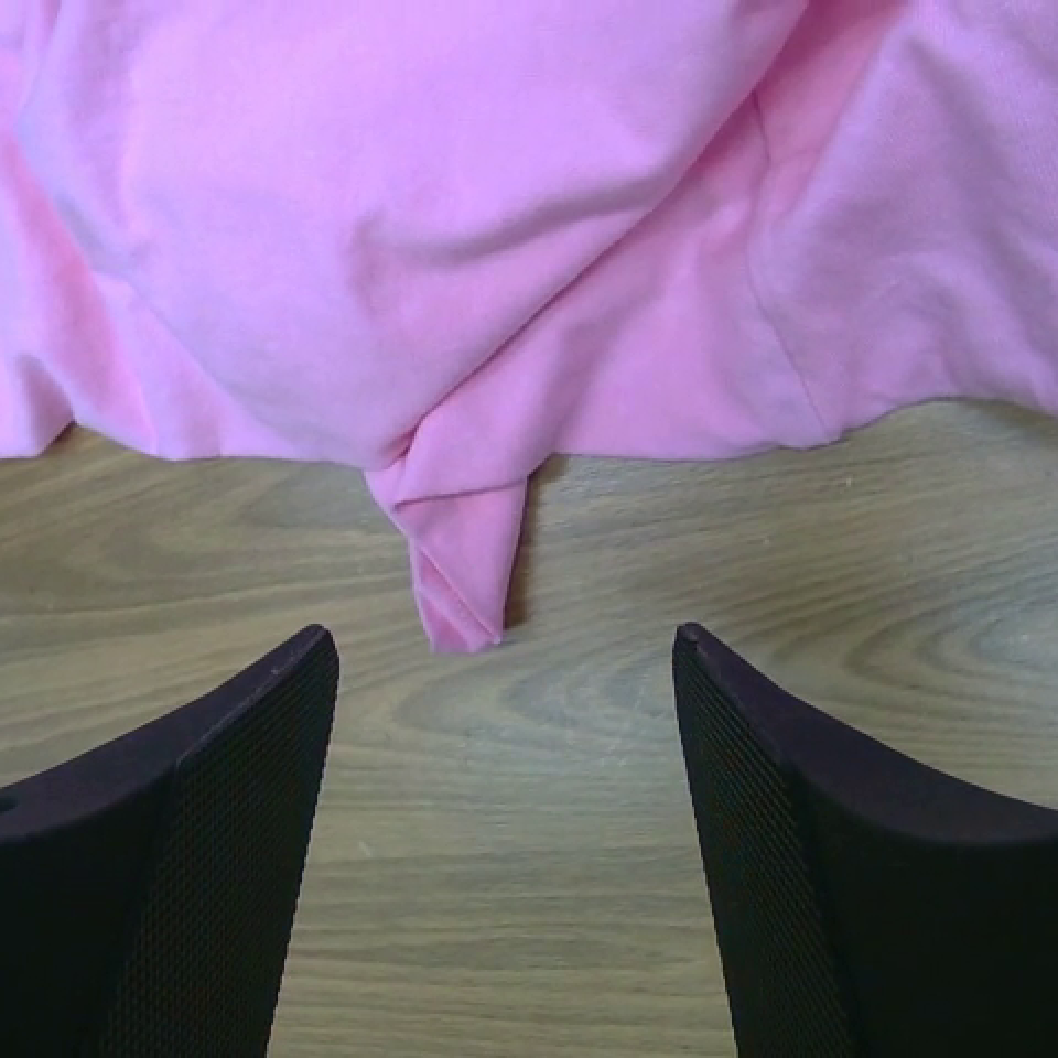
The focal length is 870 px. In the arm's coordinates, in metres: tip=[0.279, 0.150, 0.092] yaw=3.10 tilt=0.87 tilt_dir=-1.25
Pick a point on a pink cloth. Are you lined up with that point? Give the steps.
Pink cloth: at (433, 243)
Where the gripper would land if lowered straight down: (630, 587)
Error right in the picture ≈ -0.030 m
Error up in the picture ≈ 0.079 m
Picture right, in the arm's axes = (cos(yaw), sin(yaw)) = (cos(3.10), sin(3.10)) = (-0.999, 0.042)
Picture up, in the arm's axes = (-sin(yaw), cos(yaw)) = (-0.042, -0.999)
Move = error right × picture right + error up × picture up = -0.030 × (-0.999, 0.042) + 0.079 × (-0.042, -0.999) = (0.027, -0.080) m
Goal = tip + move = (0.279, 0.150) + (0.027, -0.080) = (0.306, 0.070) m
Length of the move = √(0.027² + (-0.080)²) = 0.084 m
Lined up (within 0.02 m)? 0.084 ≥ 0.02, so no
